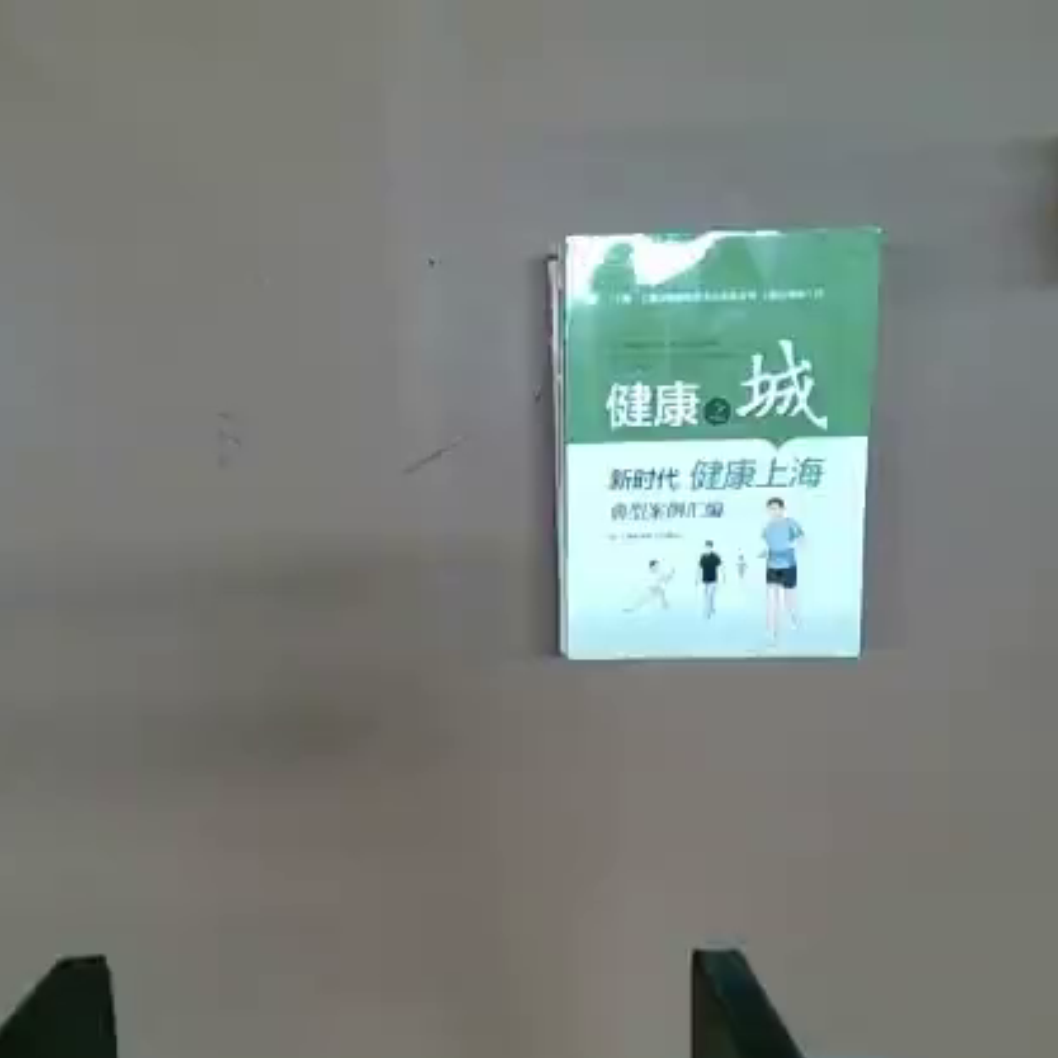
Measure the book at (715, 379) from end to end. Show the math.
True span ≈ 23.9 cm
Edges: (714, 231), (719, 654)
Span in the image = sqrt((719 - 714)^2 + (654 - 231)^2) = 423 px
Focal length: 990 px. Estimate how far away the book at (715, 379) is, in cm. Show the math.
Depth = focal length * true span / span in the image = 990 * 23.9 / 423 = 55.9 cm
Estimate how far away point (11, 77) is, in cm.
56.6
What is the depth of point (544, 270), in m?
0.581
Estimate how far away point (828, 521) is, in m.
0.568
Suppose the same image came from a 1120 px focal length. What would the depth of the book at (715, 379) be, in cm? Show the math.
Depth = focal length * true span / span in the image = 1120 * 23.9 / 423 = 63.3 cm
